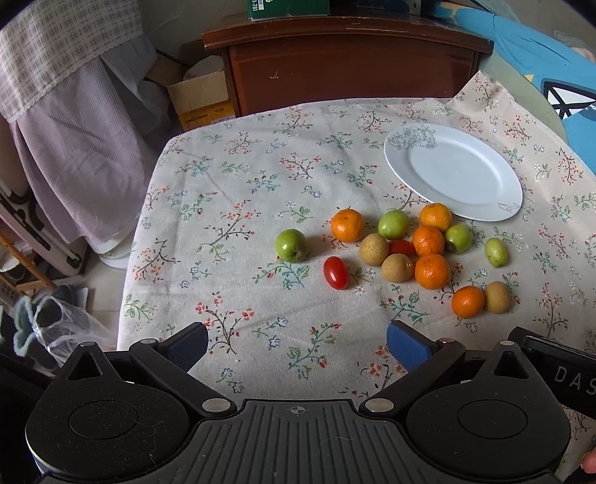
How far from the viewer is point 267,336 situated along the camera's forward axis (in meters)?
0.218

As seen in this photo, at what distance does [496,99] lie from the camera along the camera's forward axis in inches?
13.41

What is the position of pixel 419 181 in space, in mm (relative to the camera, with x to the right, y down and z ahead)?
(142, -88, 296)

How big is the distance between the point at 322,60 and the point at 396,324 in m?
0.404

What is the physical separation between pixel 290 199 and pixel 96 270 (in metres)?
0.720

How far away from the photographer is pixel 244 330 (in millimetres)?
222

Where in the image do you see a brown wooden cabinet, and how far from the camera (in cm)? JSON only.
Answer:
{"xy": [346, 63], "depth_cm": 35.8}

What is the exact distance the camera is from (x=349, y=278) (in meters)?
0.236

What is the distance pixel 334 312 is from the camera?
8.93 inches

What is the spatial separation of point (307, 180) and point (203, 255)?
147mm

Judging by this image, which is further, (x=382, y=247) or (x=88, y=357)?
(x=382, y=247)

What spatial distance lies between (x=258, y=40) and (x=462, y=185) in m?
0.341

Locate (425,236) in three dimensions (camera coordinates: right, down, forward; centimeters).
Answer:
(11.6, -1.9, 23.6)

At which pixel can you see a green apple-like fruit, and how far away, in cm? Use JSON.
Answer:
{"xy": [291, 245], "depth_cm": 23.8}

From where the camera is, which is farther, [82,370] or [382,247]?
[382,247]

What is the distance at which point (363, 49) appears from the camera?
33.6cm

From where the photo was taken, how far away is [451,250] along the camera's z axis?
245mm

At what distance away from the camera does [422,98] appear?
414mm

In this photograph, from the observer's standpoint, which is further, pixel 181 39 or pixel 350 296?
pixel 181 39

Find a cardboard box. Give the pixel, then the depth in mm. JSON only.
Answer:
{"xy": [199, 99], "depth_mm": 476}
